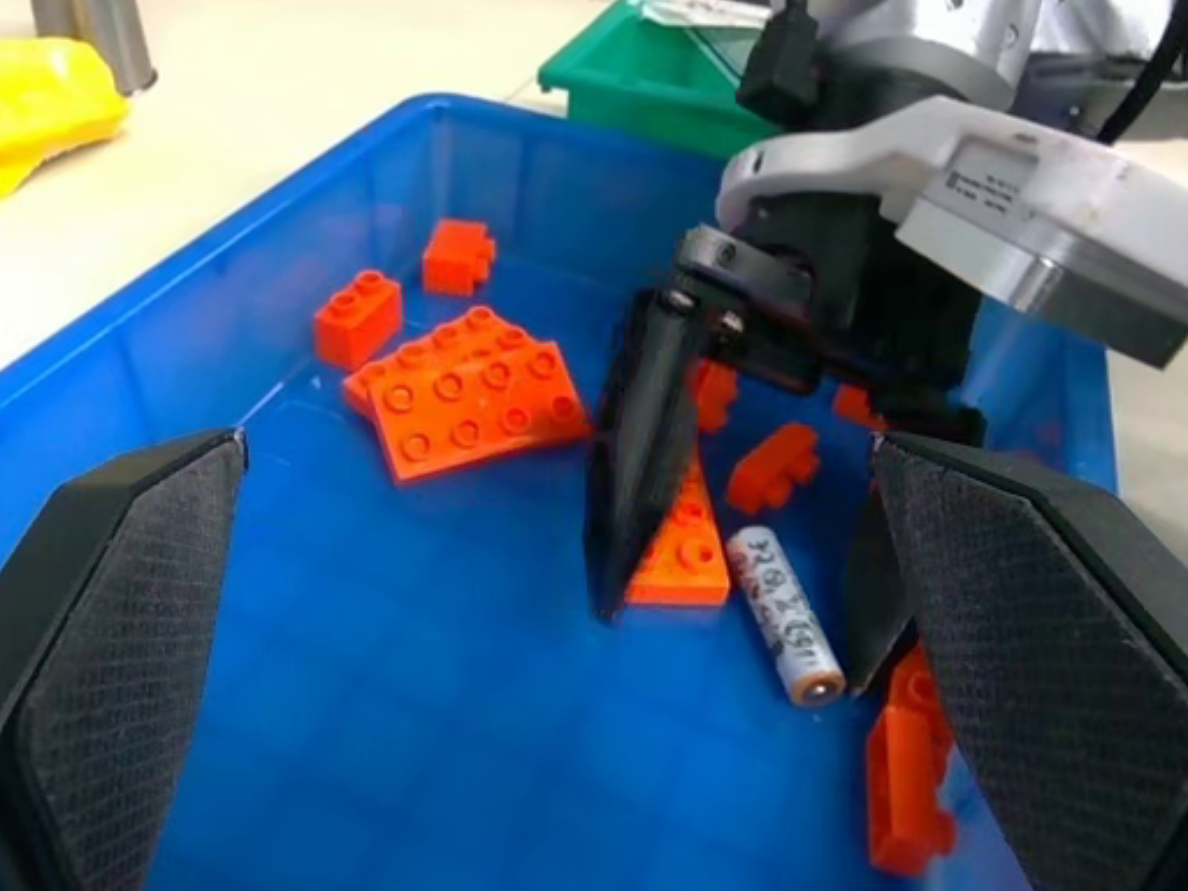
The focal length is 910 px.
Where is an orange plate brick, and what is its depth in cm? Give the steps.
Location: (360, 319)
Endpoints: (321, 358), (395, 284)
Span in the image = √((395 − 321)² + (358 − 284)²) = 105 px
True span ≈ 3.4 cm
Depth = focal length × true span / span in the image = 910 × 3.4 / 105 = 29.5 cm
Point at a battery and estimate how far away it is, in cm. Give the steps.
Location: (808, 667)
Endpoints: (744, 531), (824, 703)
Span in the image = √((824 − 744)² + (703 − 531)²) = 190 px
True span ≈ 4.6 cm
Depth = focal length × true span / span in the image = 910 × 4.6 / 190 = 22.0 cm
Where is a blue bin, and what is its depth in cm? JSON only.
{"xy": [432, 757], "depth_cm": 19.7}
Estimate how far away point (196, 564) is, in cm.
8.6
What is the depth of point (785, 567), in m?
0.226
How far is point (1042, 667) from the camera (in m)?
0.070
